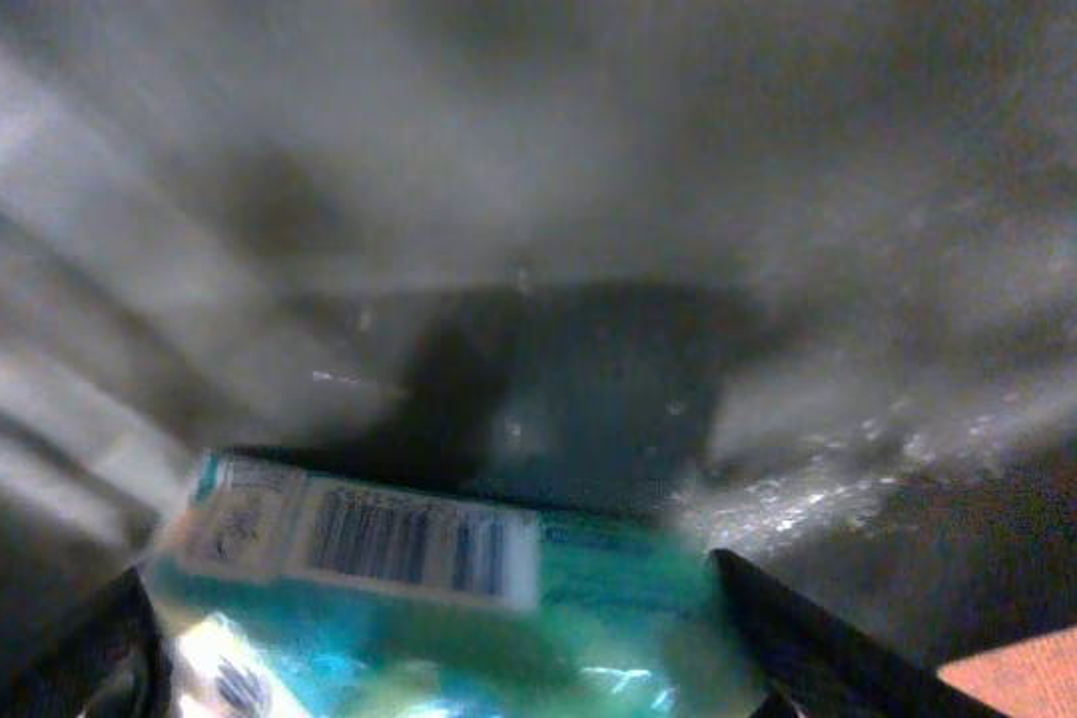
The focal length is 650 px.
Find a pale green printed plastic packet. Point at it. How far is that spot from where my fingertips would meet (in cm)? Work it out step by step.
Where the fingertips would meet: pixel (436, 589), depth ≈ 9.5 cm
Pale green printed plastic packet: pixel (363, 599), depth ≈ 7.8 cm
Ahead = object depth - fingertip depth = 7.8 - 9.5 = -1.7 cm
Right of the fingertips ≈ -0.9 cm
Down from the fingertips ≈ -0.5 cm
Distance = sqrt(ahead^2 + right^2 + down^2) = sqrt((-1.7)^2 + (-0.9)^2 + (-0.5)^2) = 2.0 cm
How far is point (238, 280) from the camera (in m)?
0.078
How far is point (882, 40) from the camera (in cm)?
6.1
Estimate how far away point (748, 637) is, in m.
0.080
